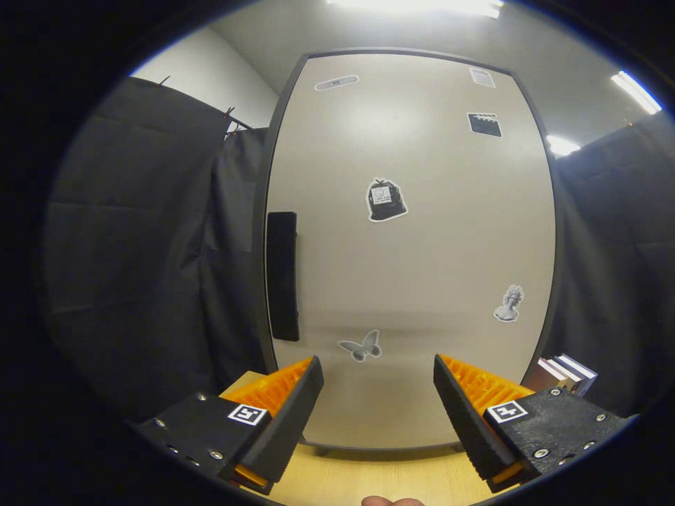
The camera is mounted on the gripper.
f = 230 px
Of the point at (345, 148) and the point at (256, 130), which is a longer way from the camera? The point at (256, 130).
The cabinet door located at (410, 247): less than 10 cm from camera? No.
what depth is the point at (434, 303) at 22.5 cm.
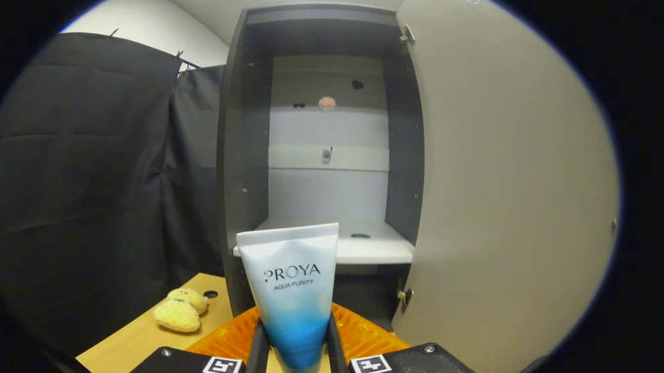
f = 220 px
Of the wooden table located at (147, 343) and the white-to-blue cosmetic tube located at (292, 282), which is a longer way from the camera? The wooden table.
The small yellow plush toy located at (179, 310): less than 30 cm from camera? No.
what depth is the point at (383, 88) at 58.4 cm.
